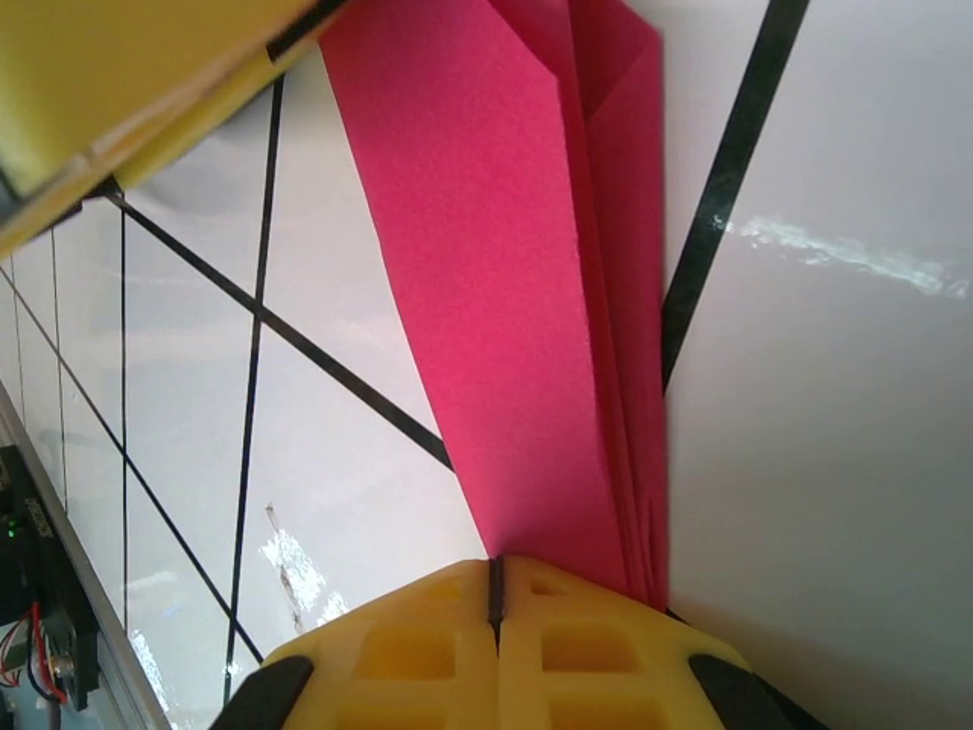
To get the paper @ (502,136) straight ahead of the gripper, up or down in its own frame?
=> Up.
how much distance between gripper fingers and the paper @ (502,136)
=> Around 6.7 cm.
